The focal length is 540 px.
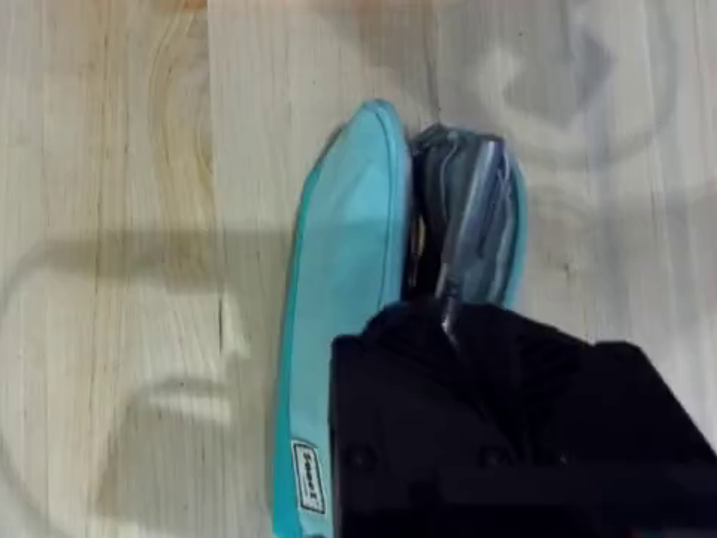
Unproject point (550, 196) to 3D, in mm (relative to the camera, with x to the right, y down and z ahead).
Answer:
(118, -45, 345)

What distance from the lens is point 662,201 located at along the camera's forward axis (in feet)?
1.181

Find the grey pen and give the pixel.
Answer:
[469,203]

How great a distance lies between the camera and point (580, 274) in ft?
1.129

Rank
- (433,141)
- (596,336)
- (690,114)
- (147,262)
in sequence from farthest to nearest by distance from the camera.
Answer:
(690,114), (596,336), (147,262), (433,141)

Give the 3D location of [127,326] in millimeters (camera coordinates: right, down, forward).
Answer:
(-125, 31, 288)

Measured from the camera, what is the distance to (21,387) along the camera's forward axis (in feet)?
0.900

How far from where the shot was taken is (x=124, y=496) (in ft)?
0.918

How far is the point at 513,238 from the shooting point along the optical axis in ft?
0.786

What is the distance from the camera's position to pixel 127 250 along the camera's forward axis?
11.48 inches

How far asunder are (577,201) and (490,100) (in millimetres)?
82

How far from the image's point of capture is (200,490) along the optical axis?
288mm

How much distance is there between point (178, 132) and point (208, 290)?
0.091 meters

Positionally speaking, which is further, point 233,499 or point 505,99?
point 505,99

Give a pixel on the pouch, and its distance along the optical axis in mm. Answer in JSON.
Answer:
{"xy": [350, 269], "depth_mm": 239}

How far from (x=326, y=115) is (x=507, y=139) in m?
0.113

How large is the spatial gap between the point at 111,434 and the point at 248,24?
9.58 inches

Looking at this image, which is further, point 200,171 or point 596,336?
point 596,336

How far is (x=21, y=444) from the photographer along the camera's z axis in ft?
0.892
